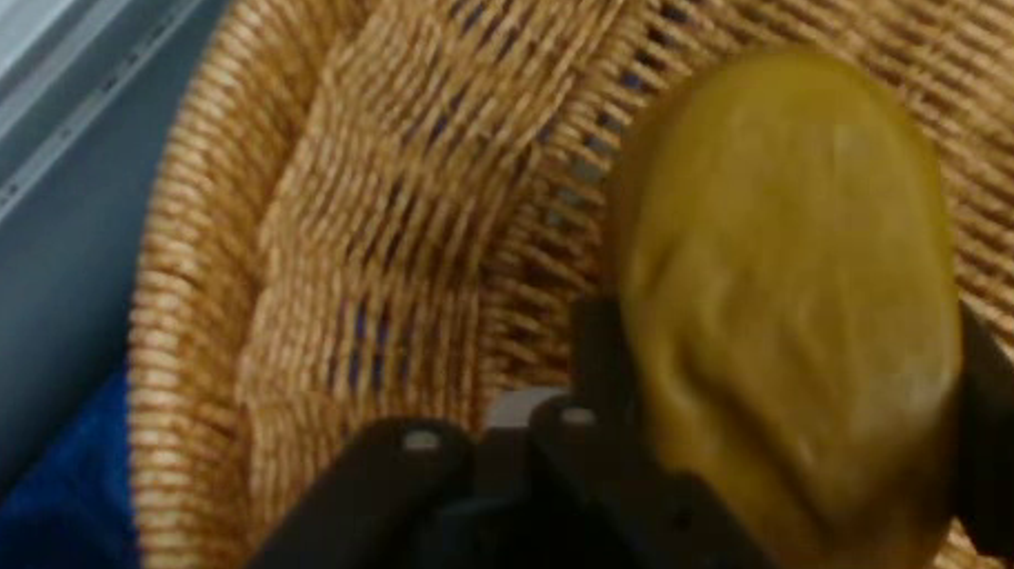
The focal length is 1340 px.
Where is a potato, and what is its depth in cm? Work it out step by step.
Pixel: (783, 270)
Edges: (628, 340), (954, 297)
Apparent size = √((954 - 628)² + (340 - 297)²) = 329 px
True size ≈ 3.9 cm
Depth = focal length × true size / apparent size = 1340 × 3.9 / 329 = 15.9 cm
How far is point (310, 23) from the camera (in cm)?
22.2
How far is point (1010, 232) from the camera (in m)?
0.26
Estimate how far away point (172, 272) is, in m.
0.19
